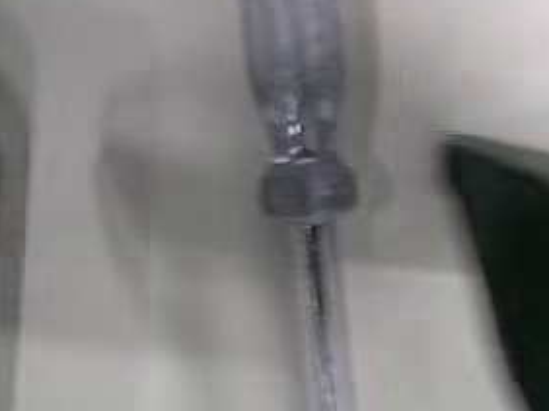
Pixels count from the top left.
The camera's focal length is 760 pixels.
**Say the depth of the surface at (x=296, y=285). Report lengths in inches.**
4 inches.

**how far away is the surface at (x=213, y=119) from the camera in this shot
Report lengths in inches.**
4 inches.

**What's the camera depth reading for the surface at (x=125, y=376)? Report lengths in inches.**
5 inches.

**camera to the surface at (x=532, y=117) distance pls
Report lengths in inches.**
4 inches.

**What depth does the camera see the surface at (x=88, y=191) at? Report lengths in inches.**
4 inches.

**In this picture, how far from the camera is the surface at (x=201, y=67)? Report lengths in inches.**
4 inches.

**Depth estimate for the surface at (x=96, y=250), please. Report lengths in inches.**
4 inches.

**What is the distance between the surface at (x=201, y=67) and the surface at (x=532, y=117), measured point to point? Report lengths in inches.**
2 inches.

